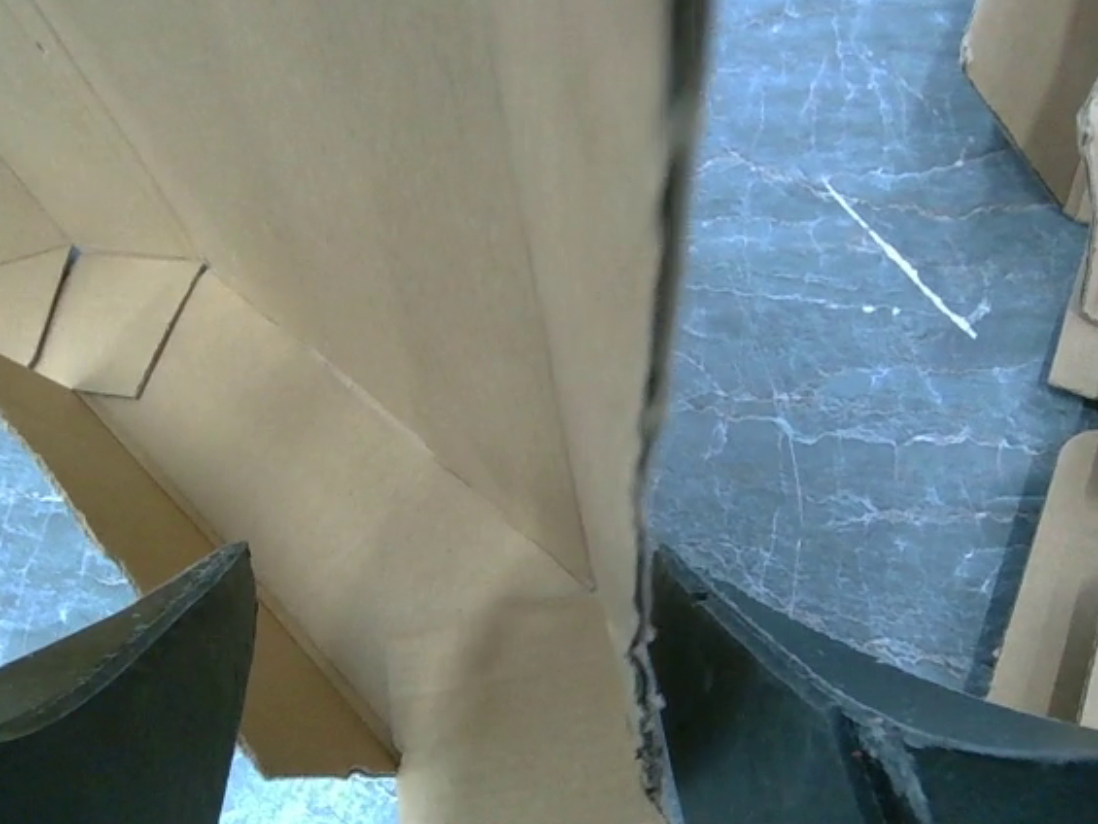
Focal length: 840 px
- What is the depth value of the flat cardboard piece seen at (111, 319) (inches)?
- It's 11.5 inches away.
